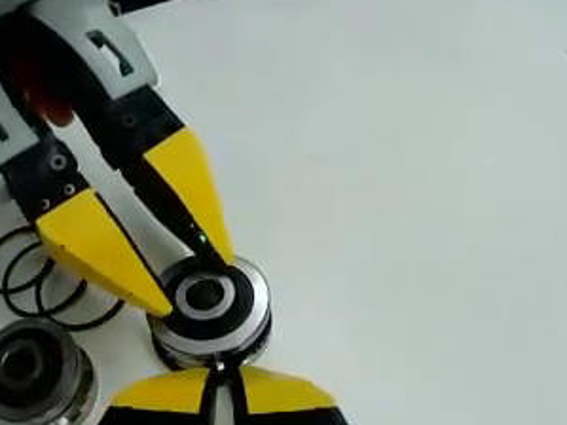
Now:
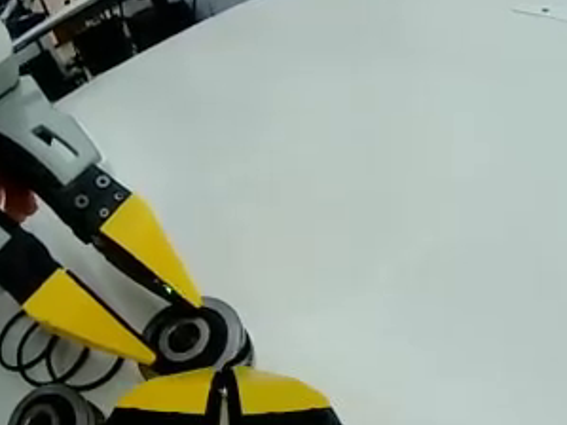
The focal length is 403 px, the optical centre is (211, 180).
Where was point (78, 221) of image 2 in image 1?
[120, 141]
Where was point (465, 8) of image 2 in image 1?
[522, 37]
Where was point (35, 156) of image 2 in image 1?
[84, 61]
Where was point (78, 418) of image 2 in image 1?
[65, 362]
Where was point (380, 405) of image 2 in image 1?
[392, 409]
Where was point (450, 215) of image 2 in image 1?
[486, 231]
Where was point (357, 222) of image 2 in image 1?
[395, 215]
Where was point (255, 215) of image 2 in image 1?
[289, 181]
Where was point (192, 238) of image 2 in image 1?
[219, 190]
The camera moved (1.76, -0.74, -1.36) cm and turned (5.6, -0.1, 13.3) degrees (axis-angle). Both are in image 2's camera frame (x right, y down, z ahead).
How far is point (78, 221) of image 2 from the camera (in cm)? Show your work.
Same point in image 1: (120, 141)
Lens distortion: small
Corrected for the turn = (120, 141) rotated by (-5.6, 0.1, -13.3) degrees = (119, 202)
Disparity in x = 119 - 78 = 41 px
Pixels from centre = 119 - 211 = -92 px
Depth = (focal length × move right - pixels from centre × move ahead) / disparity = (403 × 1.76 - (-92) × (-1.36)) / 41 = (709.28 - 125.12) / 41 = 584.16 / 41 = 14.2 cm
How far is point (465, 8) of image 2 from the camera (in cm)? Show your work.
Same point in image 1: (522, 37)
Lens distortion: too large to triangulate
Depth ≈ 34.8 cm
